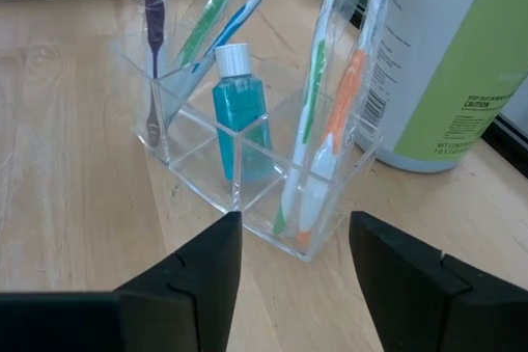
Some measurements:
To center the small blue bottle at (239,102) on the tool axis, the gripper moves 1.1 inches to the left and 0.7 inches up.
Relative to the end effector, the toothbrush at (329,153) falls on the right.
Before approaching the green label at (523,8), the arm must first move 5.0 inches to the right and 2.9 inches up.
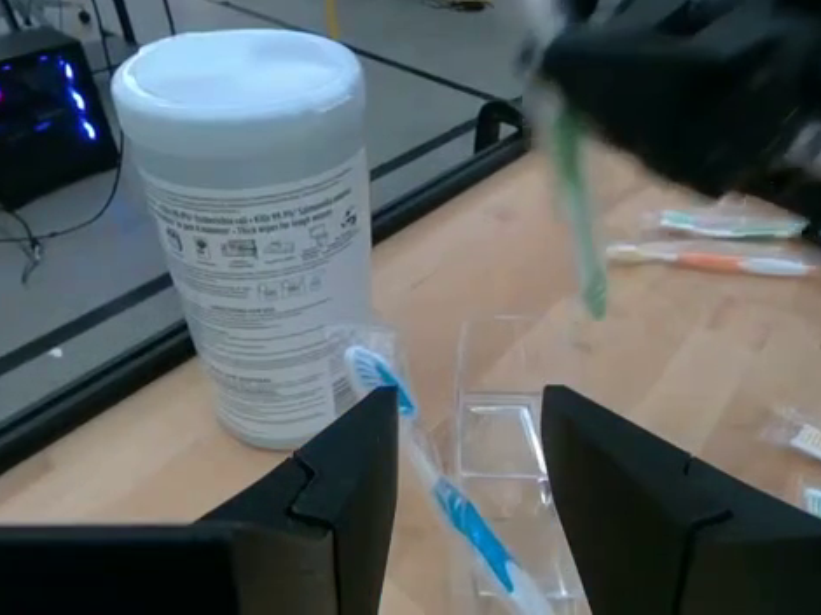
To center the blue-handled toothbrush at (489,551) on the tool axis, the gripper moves 0.7 inches to the right and 4.4 inches down.
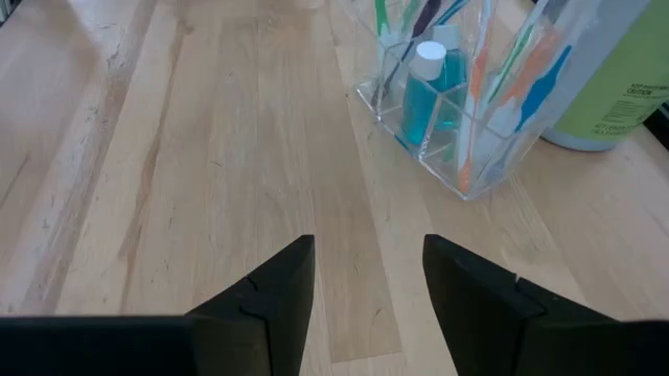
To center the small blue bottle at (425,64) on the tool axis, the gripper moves 2.2 inches to the right and 2.2 inches up.
